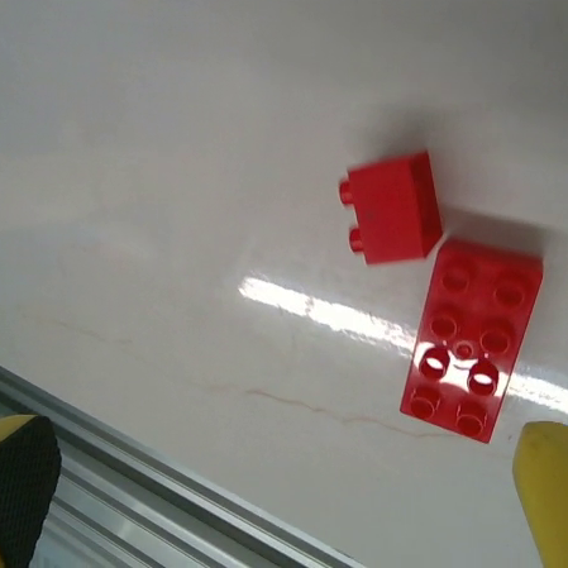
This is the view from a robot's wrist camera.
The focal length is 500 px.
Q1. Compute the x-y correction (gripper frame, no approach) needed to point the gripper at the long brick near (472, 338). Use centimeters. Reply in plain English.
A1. To line the gripper up with the long brick near (472, 338) in its own frame, it should move 6.2 cm right and 2.2 cm down.

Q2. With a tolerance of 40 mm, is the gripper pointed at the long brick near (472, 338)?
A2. No.

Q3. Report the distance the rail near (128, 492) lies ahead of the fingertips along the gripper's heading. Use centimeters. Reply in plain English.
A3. Only counting the approach direction, the rail near (128, 492) is forward of the fingertip plane by 13.6 cm.

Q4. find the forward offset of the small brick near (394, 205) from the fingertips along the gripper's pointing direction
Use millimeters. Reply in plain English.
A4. In the pointing direction, the distance still to close between the jaws and the small brick near (394, 205) is 74 mm.

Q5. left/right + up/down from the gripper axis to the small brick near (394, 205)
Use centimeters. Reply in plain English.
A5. To center the small brick near (394, 205) on the tool axis, the gripper moves 3.3 cm right and 2.0 cm up.

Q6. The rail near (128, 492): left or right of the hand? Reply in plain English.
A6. To grasp the rail near (128, 492), the jaws have to slide left.

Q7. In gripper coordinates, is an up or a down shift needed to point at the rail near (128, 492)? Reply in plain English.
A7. In gripper coordinates, pointing straight at the rail near (128, 492) requires the gripper to move down.

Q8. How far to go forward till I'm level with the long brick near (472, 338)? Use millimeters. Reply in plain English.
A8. Along where the gripper points, the separation between its tips and the long brick near (472, 338) is 66 mm.

